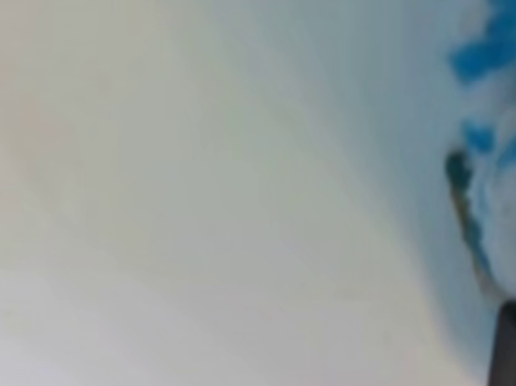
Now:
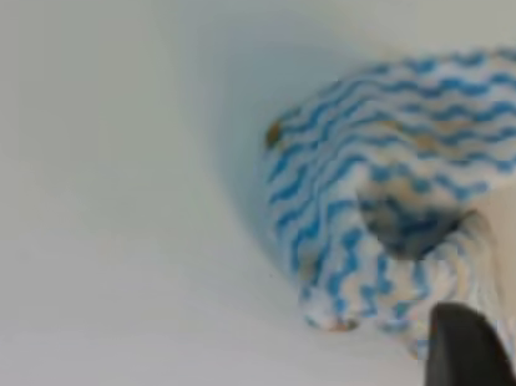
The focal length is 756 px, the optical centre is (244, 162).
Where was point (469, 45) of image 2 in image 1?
out of view
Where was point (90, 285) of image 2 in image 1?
out of view
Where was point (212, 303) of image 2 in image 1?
out of view
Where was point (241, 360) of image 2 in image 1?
out of view
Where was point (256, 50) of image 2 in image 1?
out of view
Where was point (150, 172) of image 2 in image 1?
out of view
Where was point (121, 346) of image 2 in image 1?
out of view
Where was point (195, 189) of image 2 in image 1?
out of view
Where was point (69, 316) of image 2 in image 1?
out of view
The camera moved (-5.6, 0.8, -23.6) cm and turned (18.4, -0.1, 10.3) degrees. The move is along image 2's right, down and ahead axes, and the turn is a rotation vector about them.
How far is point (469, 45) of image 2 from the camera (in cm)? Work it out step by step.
Match in image 1: out of view, so can't triangulate
Estimated depth ≈ 36.2 cm
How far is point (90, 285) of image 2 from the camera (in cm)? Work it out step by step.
Match in image 1: out of view, so can't triangulate
Estimated depth ≈ 36.5 cm
